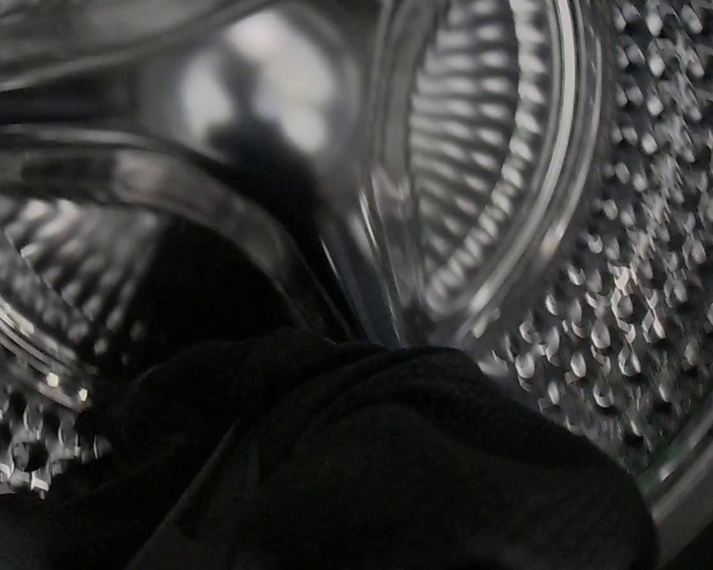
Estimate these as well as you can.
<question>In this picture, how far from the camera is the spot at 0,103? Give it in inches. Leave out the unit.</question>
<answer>3.3</answer>
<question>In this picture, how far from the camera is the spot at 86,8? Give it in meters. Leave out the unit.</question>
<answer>0.079</answer>
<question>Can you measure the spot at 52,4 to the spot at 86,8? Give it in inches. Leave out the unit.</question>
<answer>0.8</answer>
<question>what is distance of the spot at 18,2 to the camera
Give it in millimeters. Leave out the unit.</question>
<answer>64</answer>
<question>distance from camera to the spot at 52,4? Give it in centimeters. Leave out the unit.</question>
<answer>7.2</answer>
